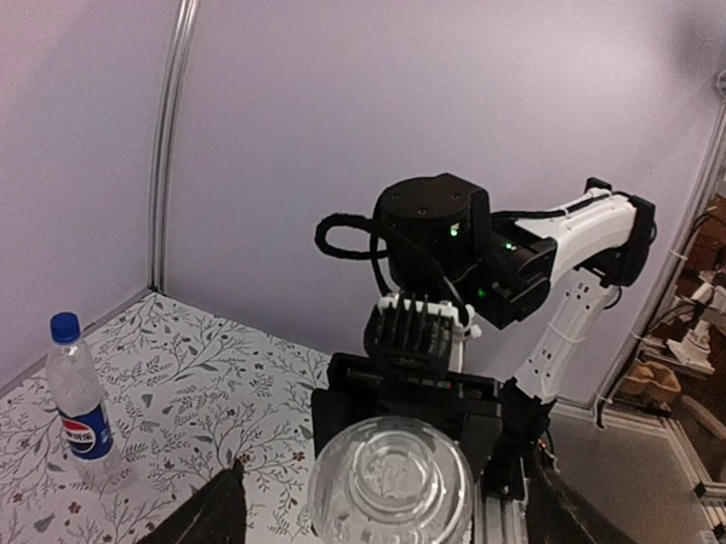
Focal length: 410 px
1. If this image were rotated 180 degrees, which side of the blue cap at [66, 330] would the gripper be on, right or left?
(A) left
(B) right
A
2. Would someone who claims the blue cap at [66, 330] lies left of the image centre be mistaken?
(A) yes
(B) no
B
